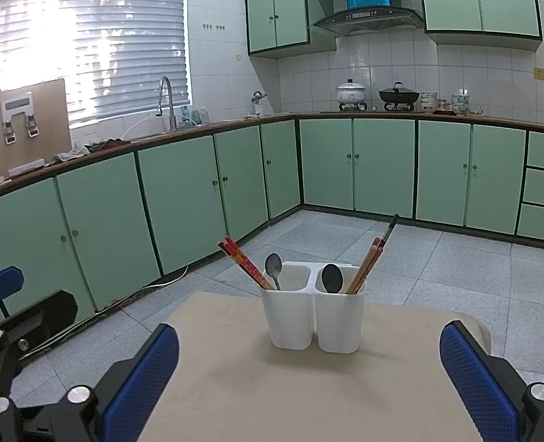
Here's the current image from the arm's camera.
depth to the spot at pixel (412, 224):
213.4 centimetres.
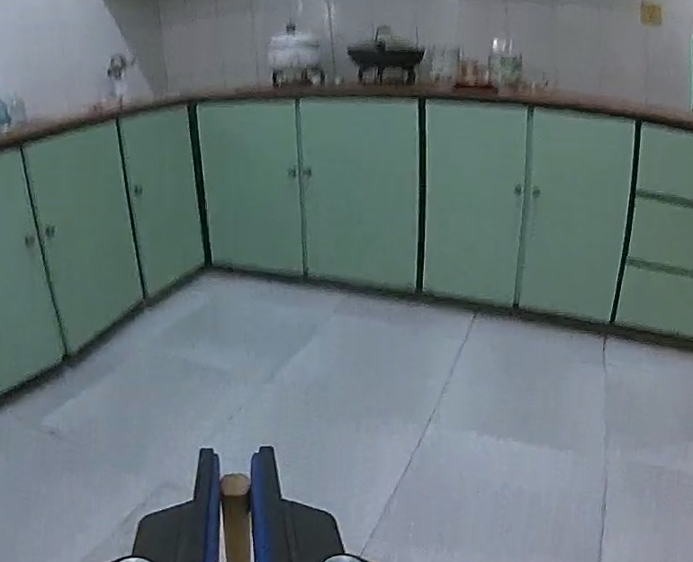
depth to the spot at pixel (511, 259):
186.5 centimetres.
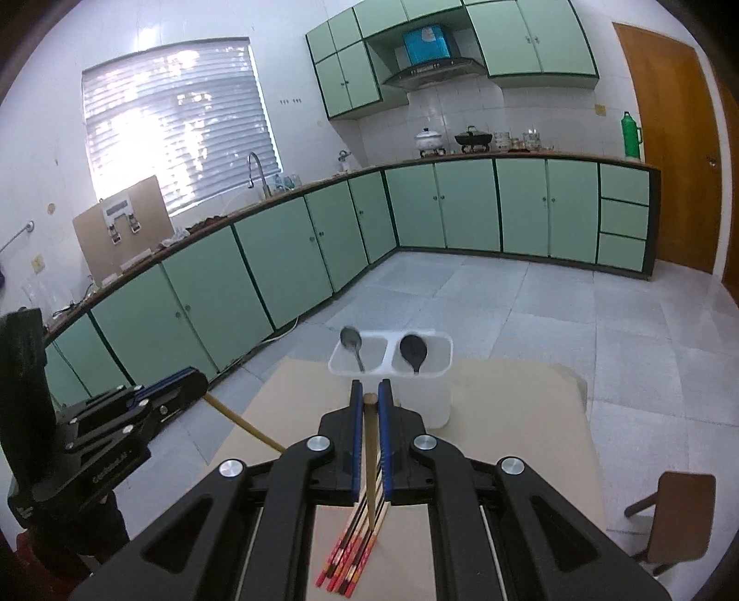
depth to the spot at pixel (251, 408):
47.8 centimetres.
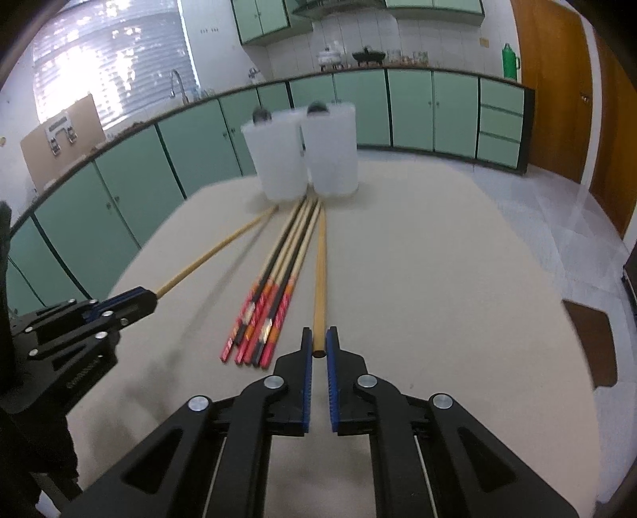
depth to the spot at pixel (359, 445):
11.9 centimetres.
